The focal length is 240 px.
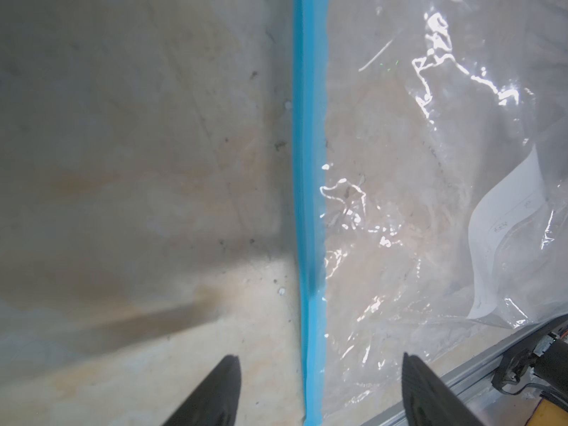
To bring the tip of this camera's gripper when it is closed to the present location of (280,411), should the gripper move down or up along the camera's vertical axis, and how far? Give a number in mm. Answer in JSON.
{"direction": "down", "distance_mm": 60}

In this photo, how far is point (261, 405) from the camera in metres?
0.134

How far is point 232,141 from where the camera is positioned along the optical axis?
8.4cm

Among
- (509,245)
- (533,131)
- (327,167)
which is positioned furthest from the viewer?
(509,245)

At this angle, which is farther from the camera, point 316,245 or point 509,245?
point 509,245

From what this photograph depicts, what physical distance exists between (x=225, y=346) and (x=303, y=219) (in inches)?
2.61

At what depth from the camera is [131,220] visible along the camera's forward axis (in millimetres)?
82

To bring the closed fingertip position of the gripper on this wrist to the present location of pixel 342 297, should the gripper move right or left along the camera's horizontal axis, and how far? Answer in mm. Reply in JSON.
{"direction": "right", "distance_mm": 22}

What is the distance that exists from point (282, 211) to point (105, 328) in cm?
7.4

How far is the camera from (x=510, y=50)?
111mm

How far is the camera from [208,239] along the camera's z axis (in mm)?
93

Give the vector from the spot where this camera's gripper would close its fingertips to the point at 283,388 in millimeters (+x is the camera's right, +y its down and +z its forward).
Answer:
(-12, 42, 44)

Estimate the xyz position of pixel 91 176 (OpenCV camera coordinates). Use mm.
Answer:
(-54, -9, 75)

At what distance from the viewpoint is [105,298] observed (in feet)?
0.286

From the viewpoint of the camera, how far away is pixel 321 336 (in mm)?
134

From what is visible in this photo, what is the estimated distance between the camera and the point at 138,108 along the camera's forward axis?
74 millimetres

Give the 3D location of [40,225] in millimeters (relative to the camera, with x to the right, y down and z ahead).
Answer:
(-67, 3, 75)

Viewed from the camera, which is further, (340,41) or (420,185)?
(420,185)

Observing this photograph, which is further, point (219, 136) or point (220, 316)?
point (220, 316)

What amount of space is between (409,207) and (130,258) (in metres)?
0.127

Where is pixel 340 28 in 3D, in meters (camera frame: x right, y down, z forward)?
(0.020, -0.059, 0.082)

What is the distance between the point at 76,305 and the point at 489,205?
0.730 feet

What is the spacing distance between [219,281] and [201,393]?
0.037 meters

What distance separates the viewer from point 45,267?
7.9cm

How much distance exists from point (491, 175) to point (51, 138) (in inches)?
8.12

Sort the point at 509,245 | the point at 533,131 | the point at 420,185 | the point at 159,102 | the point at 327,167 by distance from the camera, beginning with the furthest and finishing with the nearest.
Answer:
the point at 509,245, the point at 533,131, the point at 420,185, the point at 327,167, the point at 159,102

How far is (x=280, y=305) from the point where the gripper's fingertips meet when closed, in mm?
30
